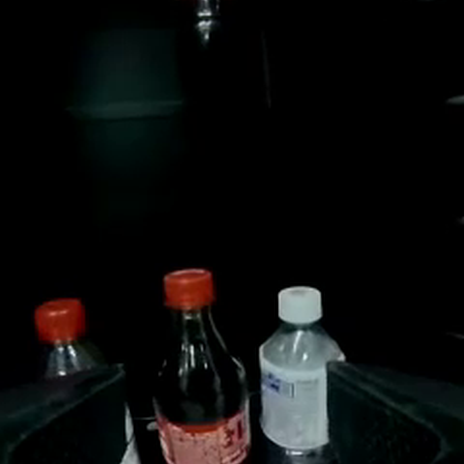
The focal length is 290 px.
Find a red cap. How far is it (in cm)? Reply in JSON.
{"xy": [190, 287], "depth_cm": 16.1}
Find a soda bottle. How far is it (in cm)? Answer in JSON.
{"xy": [203, 393], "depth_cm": 15.0}
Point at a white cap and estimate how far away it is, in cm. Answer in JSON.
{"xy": [298, 304], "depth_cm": 19.6}
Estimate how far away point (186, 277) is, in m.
0.165
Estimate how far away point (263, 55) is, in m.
0.355
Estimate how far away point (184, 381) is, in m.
0.151
